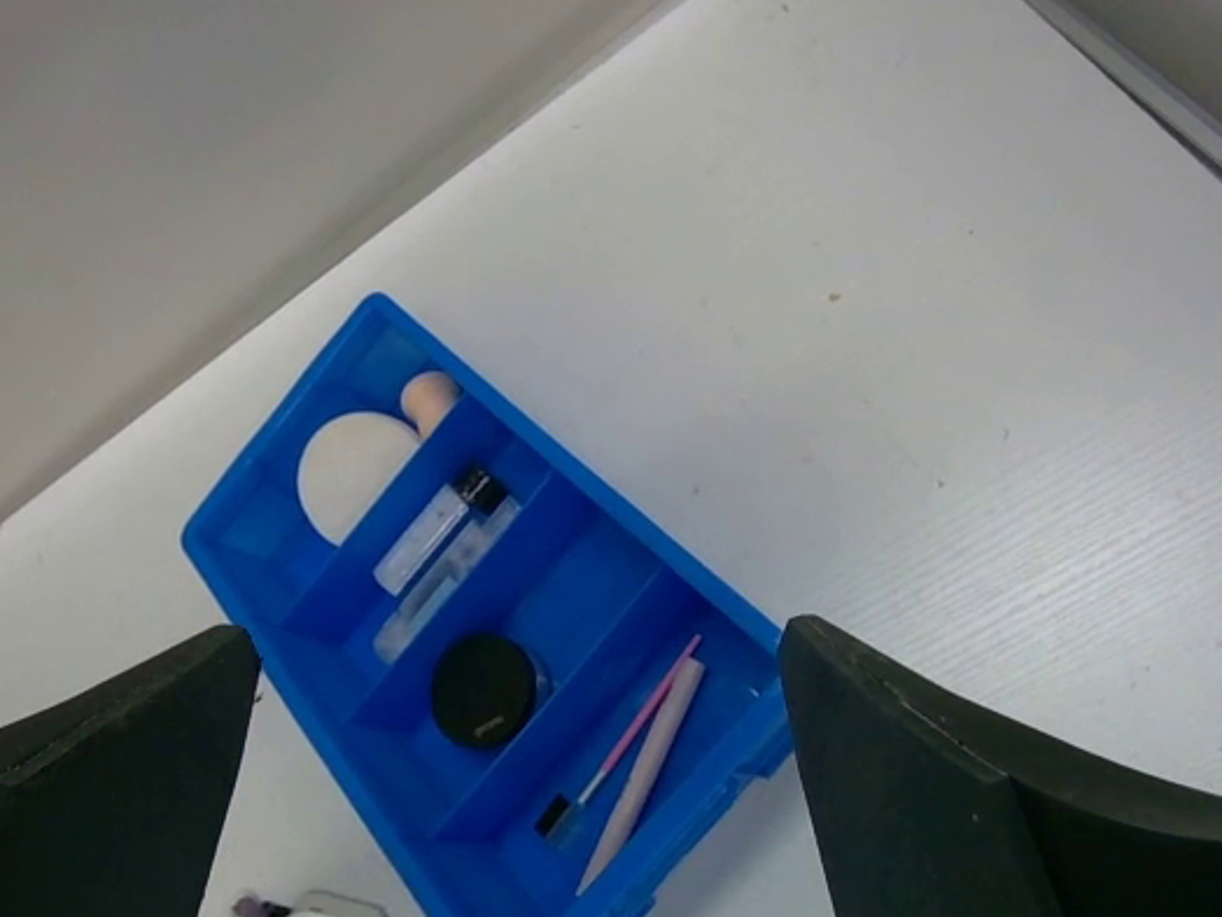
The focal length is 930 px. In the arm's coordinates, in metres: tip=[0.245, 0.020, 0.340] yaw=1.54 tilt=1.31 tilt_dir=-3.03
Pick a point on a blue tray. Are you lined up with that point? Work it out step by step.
Blue tray: pixel (581, 577)
Going straight down, the gripper lands at: (886, 807)
Offset right in the picture ≈ -0.140 m
Offset up in the picture ≈ 0.129 m
Picture right, in the arm's axes = (cos(yaw), sin(yaw)) = (cos(1.54), sin(1.54)) = (0.031, 1.000)
Picture up, in the arm's axes = (-sin(yaw), cos(yaw)) = (-1.000, 0.031)
Move = offset right × picture right + offset up × picture up = -0.140 × (0.031, 1.000) + 0.129 × (-1.000, 0.031) = (-0.133, -0.136) m
New position = tip + move = (0.245, 0.020) + (-0.133, -0.136) = (0.112, -0.116) m
Distance to move = √((-0.133)² + (-0.136)²) = 0.190 m
Lined up (within 0.02 m)? 0.190 ≥ 0.02, so no
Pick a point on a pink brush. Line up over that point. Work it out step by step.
Pink brush: pixel (560, 810)
Going straight down, the gripper lands at: (886, 807)
Offset right in the picture ≈ -0.157 m
Offset up in the picture ≈ 0.007 m
Picture right, in the arm's axes = (cos(yaw), sin(yaw)) = (cos(1.54), sin(1.54)) = (0.031, 1.000)
Picture up, in the arm's axes = (-sin(yaw), cos(yaw)) = (-1.000, 0.031)
Move = offset right × picture right + offset up × picture up = -0.157 × (0.031, 1.000) + 0.007 × (-1.000, 0.031) = (-0.012, -0.157) m
New position = tip + move = (0.245, 0.020) + (-0.012, -0.157) = (0.233, -0.137) m
Distance to move = √((-0.012)² + (-0.157)²) = 0.157 m
Lined up before the move (within 0.02 m)? 0.157 ≥ 0.02, so no
